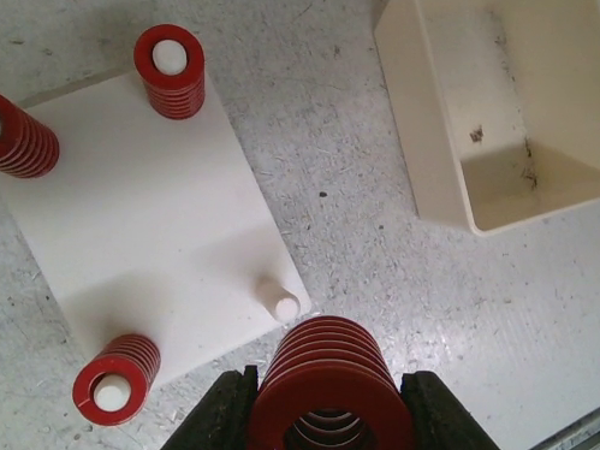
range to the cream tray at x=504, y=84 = 0.311 meters
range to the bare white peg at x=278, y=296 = 0.215 meters
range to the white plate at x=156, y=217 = 0.257 meters
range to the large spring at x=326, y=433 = 0.098 meters
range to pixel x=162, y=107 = 0.239 meters
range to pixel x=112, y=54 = 0.268 meters
